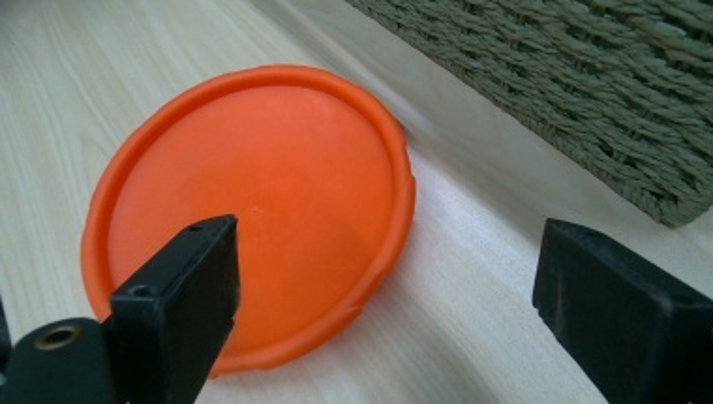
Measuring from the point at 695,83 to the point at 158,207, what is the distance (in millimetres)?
208

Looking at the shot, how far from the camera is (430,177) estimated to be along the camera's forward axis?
0.617 ft

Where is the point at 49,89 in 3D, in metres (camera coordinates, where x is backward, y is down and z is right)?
(-0.275, -0.078, -0.211)

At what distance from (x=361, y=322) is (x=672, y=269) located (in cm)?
11.7

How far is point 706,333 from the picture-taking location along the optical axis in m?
0.064

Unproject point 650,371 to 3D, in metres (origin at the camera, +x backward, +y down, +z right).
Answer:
(-0.067, 0.028, 0.048)

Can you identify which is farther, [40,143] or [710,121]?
[40,143]

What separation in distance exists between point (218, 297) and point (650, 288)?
79 millimetres

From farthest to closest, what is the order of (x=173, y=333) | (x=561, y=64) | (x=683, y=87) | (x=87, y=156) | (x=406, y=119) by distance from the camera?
(x=87, y=156)
(x=406, y=119)
(x=561, y=64)
(x=683, y=87)
(x=173, y=333)

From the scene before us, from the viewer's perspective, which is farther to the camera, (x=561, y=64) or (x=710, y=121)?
(x=561, y=64)

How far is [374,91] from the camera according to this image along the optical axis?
22.0 cm

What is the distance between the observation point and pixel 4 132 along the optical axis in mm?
261

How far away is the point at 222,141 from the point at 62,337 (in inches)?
6.10

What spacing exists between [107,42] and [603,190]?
324mm

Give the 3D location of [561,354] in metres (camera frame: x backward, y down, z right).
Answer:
(-0.144, 0.054, 0.073)

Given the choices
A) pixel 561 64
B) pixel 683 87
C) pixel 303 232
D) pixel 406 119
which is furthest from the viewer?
pixel 406 119

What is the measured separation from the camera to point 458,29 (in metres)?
0.188

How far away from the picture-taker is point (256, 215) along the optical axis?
18.9 cm

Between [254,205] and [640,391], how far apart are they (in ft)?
0.519

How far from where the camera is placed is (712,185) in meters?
0.132

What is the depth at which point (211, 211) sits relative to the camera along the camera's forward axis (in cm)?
19.2

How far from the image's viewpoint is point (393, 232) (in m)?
0.154
